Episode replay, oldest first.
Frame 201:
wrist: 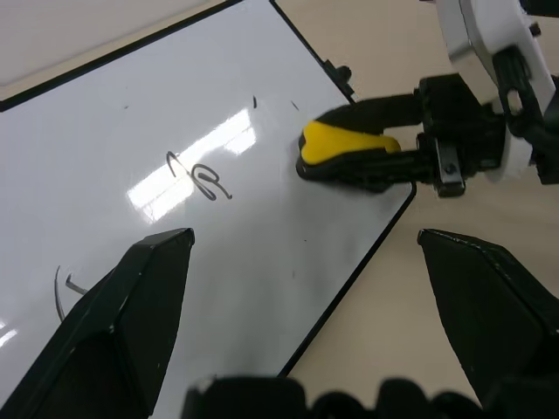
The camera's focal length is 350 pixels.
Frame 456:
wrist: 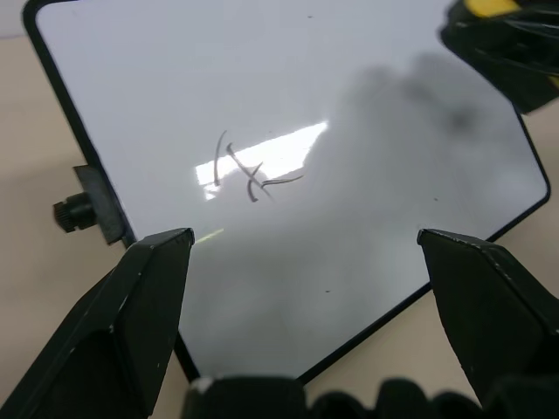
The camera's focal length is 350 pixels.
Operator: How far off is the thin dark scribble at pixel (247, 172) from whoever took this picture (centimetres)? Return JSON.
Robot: {"answer_cm": 15.7}
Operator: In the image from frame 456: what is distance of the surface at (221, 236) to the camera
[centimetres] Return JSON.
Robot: {"answer_cm": 14.7}
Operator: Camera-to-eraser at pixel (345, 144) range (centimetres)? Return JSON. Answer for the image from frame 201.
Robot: {"answer_cm": 21.9}
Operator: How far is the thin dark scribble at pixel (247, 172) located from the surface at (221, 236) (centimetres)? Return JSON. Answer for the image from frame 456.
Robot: {"answer_cm": 3.2}
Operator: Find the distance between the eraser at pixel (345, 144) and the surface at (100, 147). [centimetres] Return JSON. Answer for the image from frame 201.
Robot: {"answer_cm": 14.0}
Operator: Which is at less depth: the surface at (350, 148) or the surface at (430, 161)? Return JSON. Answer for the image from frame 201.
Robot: {"answer": "surface at (430, 161)"}
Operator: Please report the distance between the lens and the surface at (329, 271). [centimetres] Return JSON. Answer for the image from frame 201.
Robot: {"answer_cm": 21.1}
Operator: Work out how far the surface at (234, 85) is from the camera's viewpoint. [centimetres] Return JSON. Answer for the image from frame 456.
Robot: {"answer_cm": 16.1}
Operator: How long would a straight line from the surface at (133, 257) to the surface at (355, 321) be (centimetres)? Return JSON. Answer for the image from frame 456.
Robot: {"answer_cm": 12.0}
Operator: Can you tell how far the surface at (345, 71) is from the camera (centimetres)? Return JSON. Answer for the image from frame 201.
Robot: {"answer_cm": 27.1}
